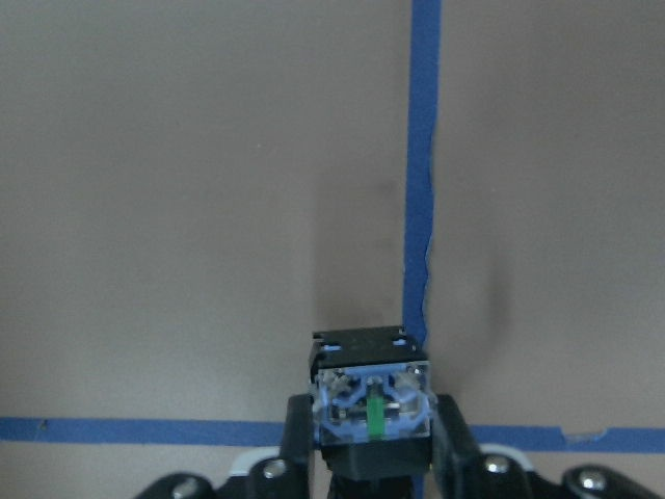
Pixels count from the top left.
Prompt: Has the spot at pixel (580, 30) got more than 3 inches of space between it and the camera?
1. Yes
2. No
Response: 1.

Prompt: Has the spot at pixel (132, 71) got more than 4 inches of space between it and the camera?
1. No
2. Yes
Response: 2.

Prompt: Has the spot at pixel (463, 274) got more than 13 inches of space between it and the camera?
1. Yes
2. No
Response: 2.

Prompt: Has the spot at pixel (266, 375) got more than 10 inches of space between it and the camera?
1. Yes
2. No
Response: 2.

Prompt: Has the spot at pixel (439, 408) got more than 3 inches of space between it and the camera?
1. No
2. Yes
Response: 2.

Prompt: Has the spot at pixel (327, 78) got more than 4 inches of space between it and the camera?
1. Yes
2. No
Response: 1.

